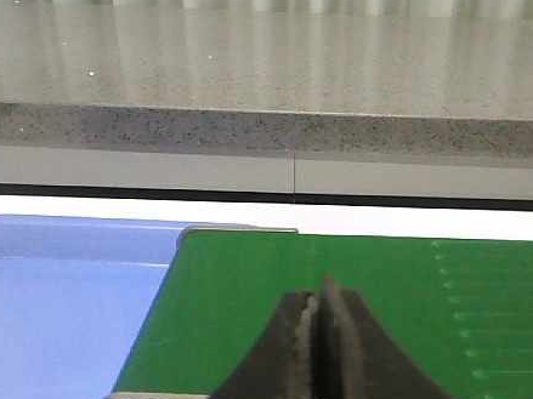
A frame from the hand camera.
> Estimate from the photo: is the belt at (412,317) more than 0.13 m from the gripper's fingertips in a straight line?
yes
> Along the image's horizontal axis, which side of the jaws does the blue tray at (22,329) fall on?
left
